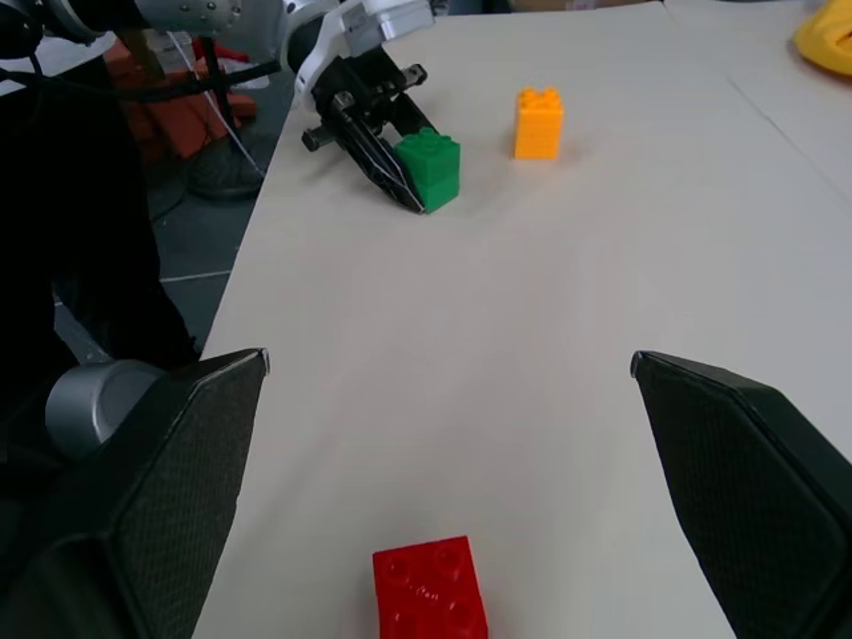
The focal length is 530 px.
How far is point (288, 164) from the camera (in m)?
0.398
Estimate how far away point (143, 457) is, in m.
0.060
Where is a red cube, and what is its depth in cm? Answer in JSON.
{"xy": [429, 586], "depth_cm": 15.1}
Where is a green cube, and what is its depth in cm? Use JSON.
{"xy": [429, 167], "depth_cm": 31.9}
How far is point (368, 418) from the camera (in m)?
0.236
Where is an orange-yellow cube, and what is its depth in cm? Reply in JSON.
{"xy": [537, 123], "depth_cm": 35.8}
